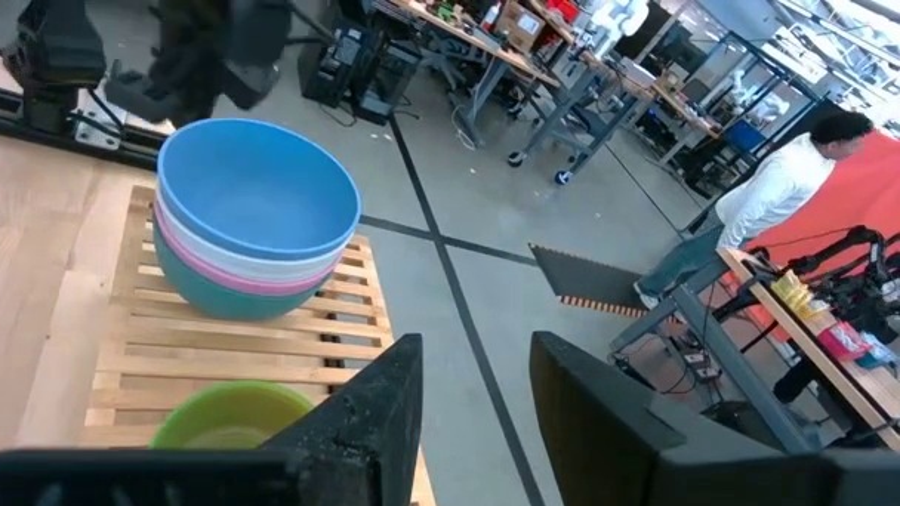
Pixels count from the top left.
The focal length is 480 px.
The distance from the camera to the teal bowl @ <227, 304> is 13.9 in.
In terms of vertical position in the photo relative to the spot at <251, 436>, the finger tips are further up.
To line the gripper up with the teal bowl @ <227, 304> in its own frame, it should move 6.3 in left and 3.6 in down.
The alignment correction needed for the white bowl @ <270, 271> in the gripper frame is 4.8 in left and 2.5 in down.
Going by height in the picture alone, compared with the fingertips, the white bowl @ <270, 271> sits higher.
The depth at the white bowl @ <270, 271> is 13.1 in.
